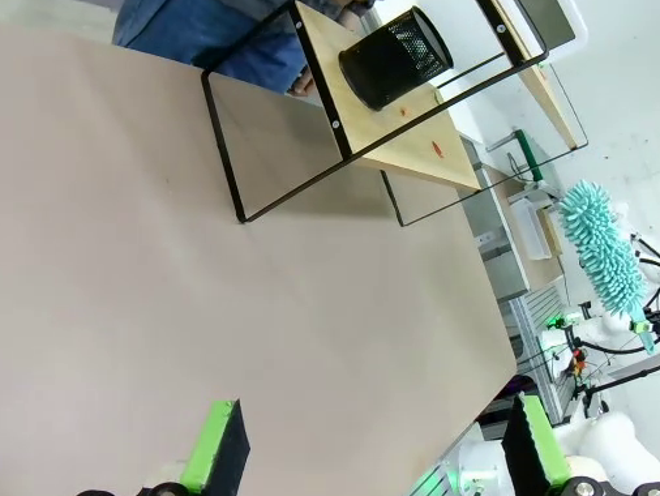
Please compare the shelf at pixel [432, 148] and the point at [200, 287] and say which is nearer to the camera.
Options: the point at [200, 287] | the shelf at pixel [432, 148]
the point at [200, 287]
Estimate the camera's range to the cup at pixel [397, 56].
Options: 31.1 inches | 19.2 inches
19.2 inches
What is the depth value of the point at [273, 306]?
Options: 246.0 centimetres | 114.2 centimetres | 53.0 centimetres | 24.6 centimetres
53.0 centimetres
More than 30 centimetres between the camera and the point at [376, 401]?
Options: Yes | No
Yes
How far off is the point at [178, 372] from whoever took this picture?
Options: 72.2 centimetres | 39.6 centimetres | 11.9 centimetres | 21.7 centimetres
39.6 centimetres
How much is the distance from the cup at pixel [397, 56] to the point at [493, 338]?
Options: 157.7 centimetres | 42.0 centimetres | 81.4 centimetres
81.4 centimetres
